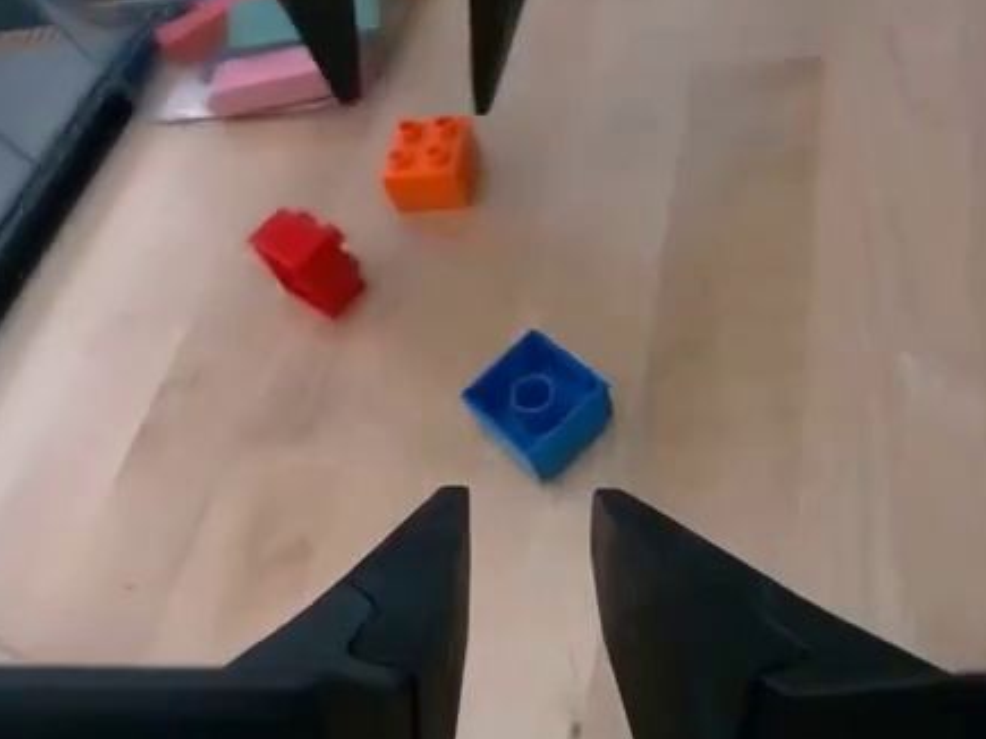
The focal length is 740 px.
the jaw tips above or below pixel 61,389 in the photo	Below
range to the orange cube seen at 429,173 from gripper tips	20.4 cm
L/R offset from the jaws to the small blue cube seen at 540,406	1.2 cm to the right
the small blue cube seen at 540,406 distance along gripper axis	10.3 cm
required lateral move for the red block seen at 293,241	Left
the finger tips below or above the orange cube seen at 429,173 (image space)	Below
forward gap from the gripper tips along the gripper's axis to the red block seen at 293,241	17.3 cm
